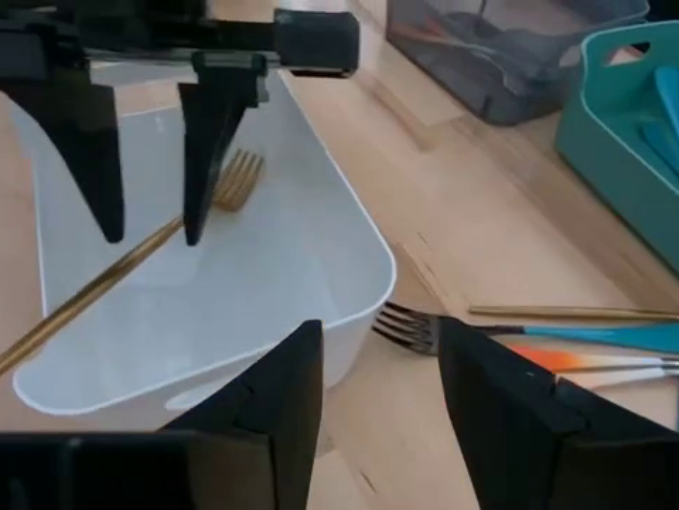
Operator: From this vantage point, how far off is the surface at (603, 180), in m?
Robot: 0.322
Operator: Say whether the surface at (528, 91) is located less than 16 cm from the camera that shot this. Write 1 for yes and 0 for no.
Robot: 0
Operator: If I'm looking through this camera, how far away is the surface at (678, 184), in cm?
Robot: 34.6
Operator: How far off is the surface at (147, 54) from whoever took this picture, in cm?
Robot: 18.0
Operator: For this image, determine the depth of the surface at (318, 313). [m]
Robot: 0.259
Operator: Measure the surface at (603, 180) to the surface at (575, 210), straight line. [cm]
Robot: 2.8
